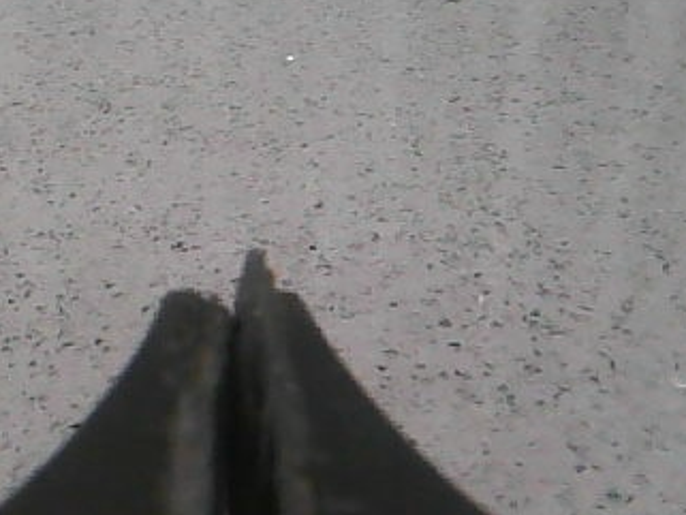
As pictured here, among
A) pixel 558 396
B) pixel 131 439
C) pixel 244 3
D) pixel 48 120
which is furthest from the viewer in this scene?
pixel 244 3

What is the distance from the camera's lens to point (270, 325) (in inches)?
4.25

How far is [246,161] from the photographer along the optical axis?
295mm

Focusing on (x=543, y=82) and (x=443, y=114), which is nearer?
(x=443, y=114)

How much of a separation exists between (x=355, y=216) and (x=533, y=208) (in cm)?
4.7

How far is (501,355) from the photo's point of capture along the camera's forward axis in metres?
0.232

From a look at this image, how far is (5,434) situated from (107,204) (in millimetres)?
84

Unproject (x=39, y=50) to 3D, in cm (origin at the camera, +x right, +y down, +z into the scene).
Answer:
(-10.6, -7.2, 35.4)

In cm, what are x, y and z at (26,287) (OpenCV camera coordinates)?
(-7.4, 0.7, 24.1)

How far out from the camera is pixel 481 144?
1.017 feet

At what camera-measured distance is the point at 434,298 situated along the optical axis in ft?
0.809

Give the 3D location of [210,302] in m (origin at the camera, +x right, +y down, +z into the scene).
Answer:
(-0.014, 0.005, 0.113)

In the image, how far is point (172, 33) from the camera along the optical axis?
0.371 m

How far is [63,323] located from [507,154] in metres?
0.138

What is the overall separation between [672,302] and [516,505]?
0.076 meters

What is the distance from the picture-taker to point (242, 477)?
0.103 meters

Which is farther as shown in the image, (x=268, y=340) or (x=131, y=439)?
(x=268, y=340)

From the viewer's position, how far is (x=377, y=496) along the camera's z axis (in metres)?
0.080

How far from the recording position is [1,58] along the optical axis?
0.345m

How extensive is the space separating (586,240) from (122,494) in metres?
0.209

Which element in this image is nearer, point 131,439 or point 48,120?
point 131,439

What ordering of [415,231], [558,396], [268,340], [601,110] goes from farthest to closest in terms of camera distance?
1. [601,110]
2. [415,231]
3. [558,396]
4. [268,340]
